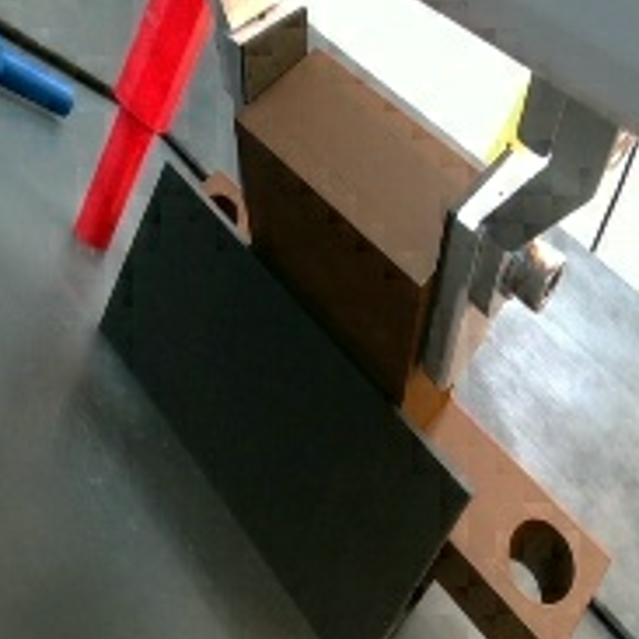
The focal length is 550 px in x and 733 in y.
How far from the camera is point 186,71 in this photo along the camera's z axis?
0.722 feet

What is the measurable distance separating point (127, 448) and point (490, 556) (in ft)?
0.331

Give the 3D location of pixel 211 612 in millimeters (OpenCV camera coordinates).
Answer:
(-25, 51, 122)

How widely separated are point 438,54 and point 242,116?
56.4 centimetres

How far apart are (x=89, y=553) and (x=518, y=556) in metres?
0.125

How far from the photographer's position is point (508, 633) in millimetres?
147

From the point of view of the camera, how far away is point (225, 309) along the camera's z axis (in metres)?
0.161

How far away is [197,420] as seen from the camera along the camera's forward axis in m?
0.164

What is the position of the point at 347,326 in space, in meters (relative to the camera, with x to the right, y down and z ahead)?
(0.007, 0.001, 0.140)

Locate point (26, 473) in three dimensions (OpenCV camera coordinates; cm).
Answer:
(-6.4, 2.5, 11.7)

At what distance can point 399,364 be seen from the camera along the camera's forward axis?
12.9 centimetres

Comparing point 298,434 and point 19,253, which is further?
point 19,253

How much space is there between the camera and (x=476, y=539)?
147mm

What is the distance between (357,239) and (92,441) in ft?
0.259

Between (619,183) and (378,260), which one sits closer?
(378,260)

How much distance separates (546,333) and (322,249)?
320 mm

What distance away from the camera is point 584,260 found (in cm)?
43.7

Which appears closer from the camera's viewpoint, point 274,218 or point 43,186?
point 274,218

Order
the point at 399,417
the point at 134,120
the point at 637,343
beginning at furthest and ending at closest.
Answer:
the point at 637,343
the point at 134,120
the point at 399,417

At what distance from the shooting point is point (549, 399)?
37.5 cm

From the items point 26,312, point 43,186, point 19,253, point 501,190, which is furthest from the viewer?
point 43,186

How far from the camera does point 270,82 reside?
133 millimetres

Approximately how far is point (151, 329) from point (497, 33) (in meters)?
0.134
